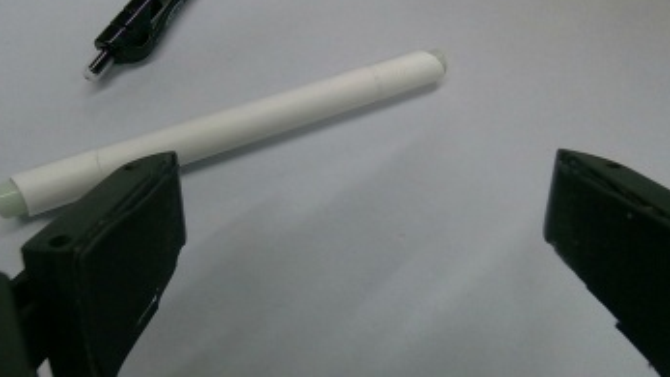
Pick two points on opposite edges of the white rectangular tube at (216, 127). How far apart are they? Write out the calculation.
Physical size ≈ 1.2 cm
Edge pixels: (213, 115), (224, 150)
Size in pixels = √((224 − 213)² + (150 − 115)²) = 37 px
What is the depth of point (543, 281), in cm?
12.9
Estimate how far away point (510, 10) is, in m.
0.182
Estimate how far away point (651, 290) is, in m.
0.067
